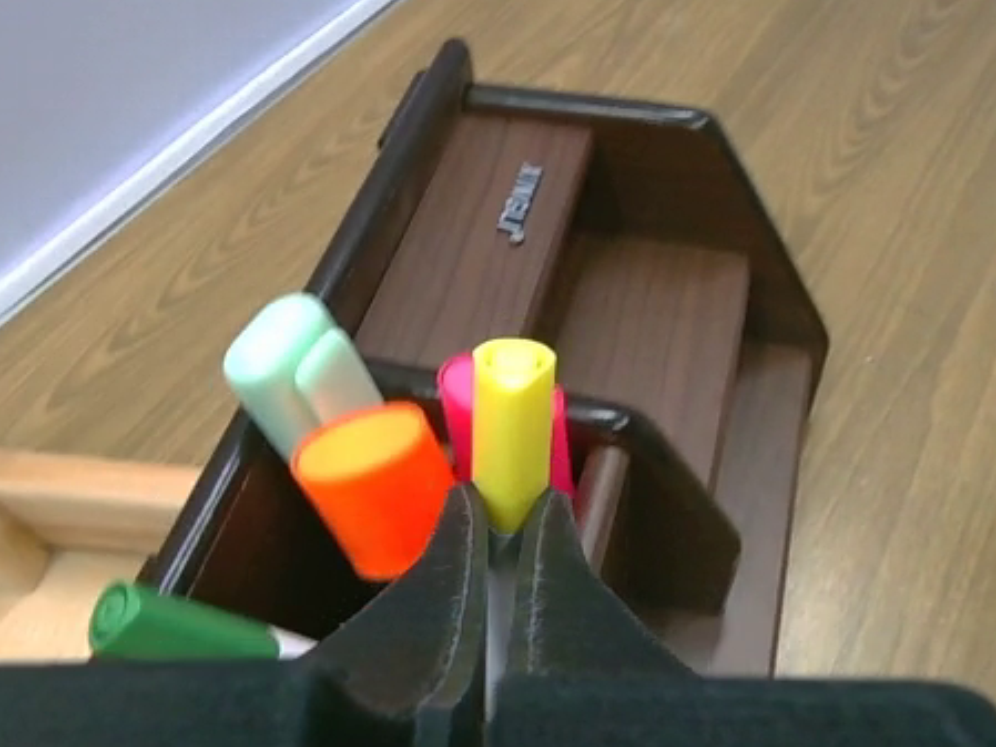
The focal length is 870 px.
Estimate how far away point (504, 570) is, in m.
0.11
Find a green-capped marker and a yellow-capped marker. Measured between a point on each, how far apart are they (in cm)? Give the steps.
Green-capped marker: at (138, 623), depth: about 13.9 cm
Yellow-capped marker: at (513, 415), depth: about 12.8 cm
Gap across the image: about 7.0 cm
Depth gap = 13.9 - 12.8 = 1.1 cm
Straight-line distance = sqrt(gap across the image^2 + depth gap^2) = sqrt(7.0^2 + 1.1^2) = 7.1 cm
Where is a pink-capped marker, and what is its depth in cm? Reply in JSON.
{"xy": [453, 408], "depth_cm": 16.4}
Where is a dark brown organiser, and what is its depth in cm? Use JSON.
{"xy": [651, 269], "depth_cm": 26.5}
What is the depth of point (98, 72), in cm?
43.7
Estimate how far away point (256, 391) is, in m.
0.16
